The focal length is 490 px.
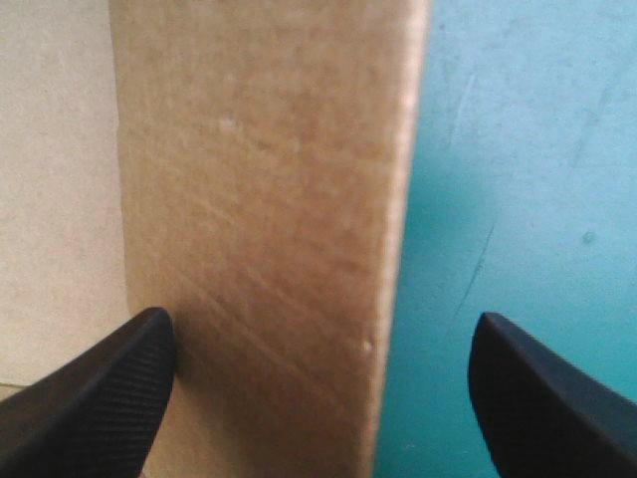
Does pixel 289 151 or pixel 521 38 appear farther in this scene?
pixel 521 38

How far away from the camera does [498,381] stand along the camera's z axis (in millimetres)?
105

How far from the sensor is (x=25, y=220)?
185 millimetres

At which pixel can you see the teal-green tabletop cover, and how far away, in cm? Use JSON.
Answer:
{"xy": [518, 149], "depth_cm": 16.3}

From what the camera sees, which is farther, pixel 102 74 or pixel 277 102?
pixel 102 74

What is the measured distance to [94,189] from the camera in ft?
0.59

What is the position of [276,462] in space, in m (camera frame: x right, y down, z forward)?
(-0.008, 0.050, 0.101)

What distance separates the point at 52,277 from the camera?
0.627 ft

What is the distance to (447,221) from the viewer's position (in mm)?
171

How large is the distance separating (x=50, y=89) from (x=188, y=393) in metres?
0.11

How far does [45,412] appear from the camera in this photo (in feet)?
0.24

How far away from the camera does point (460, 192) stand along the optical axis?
168mm

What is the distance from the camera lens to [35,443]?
0.07m

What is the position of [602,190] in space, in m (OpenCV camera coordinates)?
(0.094, -0.008, 0.164)

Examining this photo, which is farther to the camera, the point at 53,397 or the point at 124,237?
the point at 124,237

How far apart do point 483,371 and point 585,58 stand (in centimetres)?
10.4

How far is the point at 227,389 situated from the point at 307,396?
31 mm
